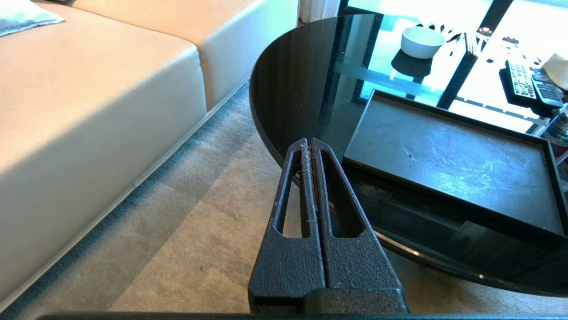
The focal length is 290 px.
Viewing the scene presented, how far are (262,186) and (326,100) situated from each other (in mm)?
470

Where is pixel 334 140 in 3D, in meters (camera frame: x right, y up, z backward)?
(0.097, 0.047, -0.555)

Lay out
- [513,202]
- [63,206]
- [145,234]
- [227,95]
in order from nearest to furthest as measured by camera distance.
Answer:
[513,202] → [63,206] → [145,234] → [227,95]

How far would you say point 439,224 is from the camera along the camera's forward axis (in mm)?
439

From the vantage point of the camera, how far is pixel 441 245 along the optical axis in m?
0.42

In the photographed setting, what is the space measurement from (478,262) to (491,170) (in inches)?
7.97

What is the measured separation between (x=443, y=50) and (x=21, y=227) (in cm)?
114.5

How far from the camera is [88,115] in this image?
608mm

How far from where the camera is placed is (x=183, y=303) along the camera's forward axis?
2.456 feet

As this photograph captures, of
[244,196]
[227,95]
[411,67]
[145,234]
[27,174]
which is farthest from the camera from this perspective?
[227,95]

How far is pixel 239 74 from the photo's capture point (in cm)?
117.6

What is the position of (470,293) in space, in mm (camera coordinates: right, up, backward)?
(528, -361, -812)

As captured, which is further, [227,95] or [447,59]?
[227,95]

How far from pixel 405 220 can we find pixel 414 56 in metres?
0.58

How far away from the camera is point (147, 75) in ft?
2.40

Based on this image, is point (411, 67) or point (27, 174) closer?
point (27, 174)

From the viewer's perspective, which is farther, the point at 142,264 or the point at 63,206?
the point at 142,264

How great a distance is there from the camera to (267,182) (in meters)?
1.04

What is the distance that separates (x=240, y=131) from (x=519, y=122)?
0.92 meters

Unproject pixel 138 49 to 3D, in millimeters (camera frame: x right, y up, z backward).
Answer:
(-408, 325, -806)

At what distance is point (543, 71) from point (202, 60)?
0.99 m

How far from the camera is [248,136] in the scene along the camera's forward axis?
47.23 inches

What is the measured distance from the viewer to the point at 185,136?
1.01 metres
